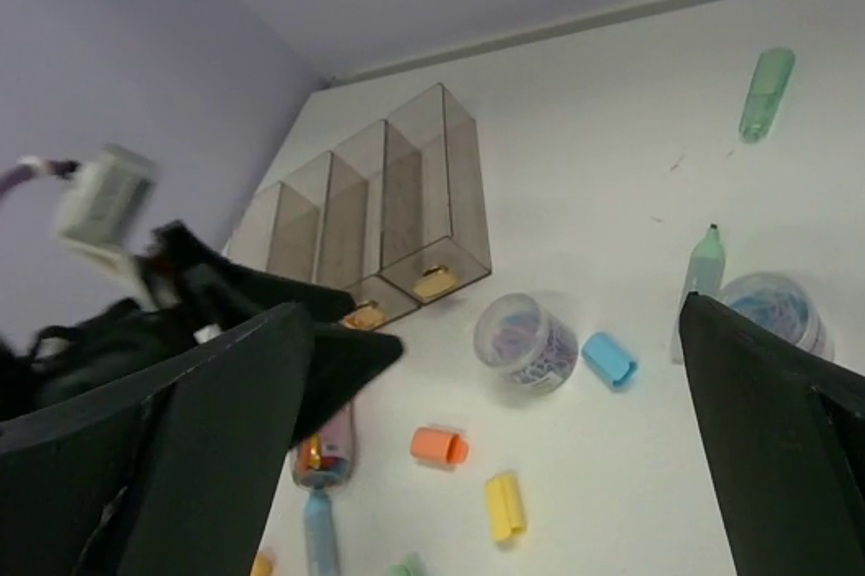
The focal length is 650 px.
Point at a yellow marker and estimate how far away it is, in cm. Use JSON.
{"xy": [502, 490], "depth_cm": 43.9}
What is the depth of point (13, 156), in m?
0.72
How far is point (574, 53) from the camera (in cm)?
68.6
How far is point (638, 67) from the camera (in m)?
0.62
